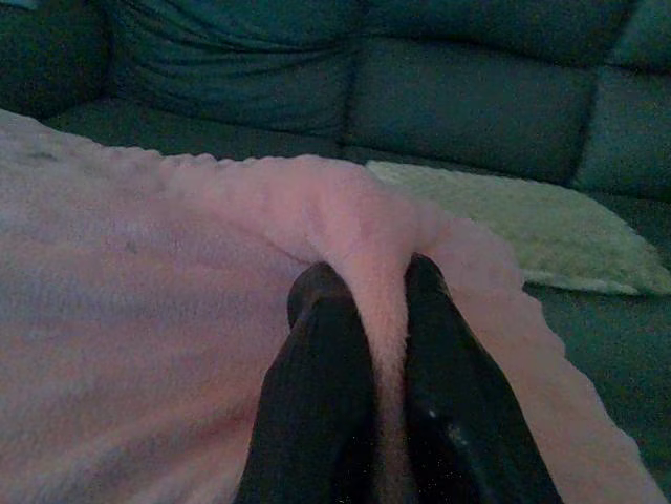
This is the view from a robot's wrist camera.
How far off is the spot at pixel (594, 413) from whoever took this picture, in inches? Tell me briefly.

Its depth is about 4.0 in.

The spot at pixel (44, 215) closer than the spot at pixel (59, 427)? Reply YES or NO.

NO

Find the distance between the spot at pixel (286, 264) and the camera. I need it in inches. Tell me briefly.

4.2 in.

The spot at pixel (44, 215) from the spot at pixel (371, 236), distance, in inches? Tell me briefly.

Approximately 3.2 in.

